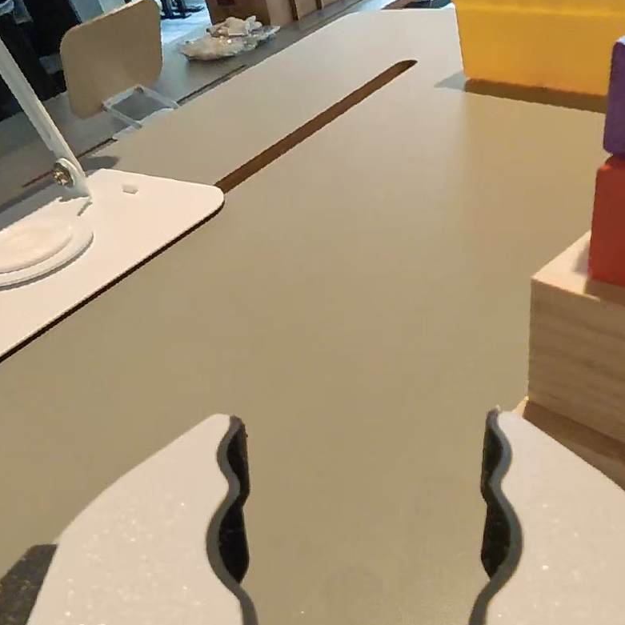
Prompt: At what distance from the camera does point [456, 498] appear (cm)? Number only.
Response: 21.4

Prompt: Camera distance of point [438, 258] (cm)? Number only.
Response: 35.1

Prompt: Along the camera's depth axis, how much farther is point [295, 365] than point [254, 485] (cm)? Number only.
Response: 5.9

Prompt: Can you tell if point [288, 227] is more than 80 centimeters away from the camera? Write 1 for yes and 0 for no.
Response: 0

Prompt: Please tell me the depth of point [264, 198] as seen from the camera. (in cm) Number only.
Response: 45.9

